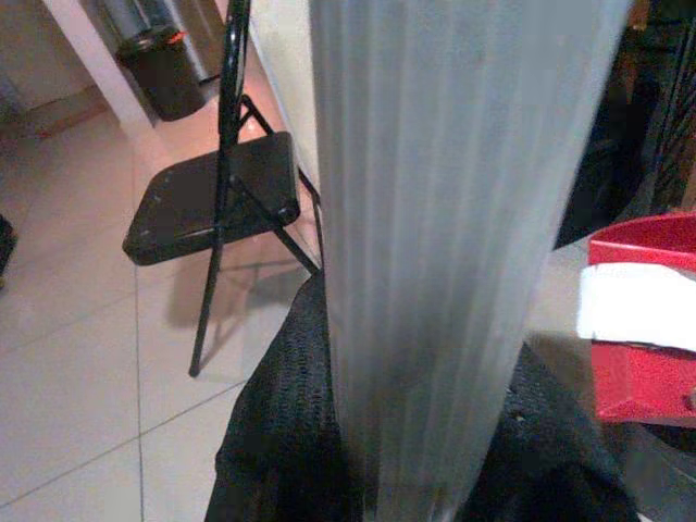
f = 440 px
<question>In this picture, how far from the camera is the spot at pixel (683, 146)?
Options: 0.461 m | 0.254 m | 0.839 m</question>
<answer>0.839 m</answer>
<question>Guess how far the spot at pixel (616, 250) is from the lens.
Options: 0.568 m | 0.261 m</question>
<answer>0.568 m</answer>
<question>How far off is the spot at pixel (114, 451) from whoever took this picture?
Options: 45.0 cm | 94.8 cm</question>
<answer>94.8 cm</answer>
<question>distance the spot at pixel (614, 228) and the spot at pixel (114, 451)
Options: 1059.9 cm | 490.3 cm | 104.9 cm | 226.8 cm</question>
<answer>104.9 cm</answer>
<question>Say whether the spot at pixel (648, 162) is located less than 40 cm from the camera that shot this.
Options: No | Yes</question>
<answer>No</answer>
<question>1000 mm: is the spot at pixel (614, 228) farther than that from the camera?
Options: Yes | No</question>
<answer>No</answer>
